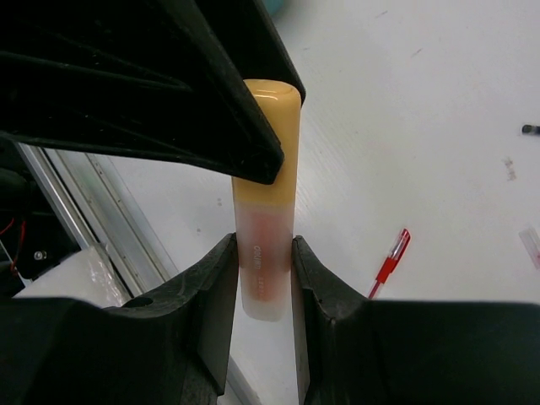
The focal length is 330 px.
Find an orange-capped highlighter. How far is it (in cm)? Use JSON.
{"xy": [263, 207], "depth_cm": 11.8}
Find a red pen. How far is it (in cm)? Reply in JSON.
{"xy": [398, 249], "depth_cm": 37.1}
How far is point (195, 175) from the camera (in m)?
0.389
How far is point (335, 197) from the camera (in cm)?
38.2
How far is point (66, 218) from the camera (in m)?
0.385
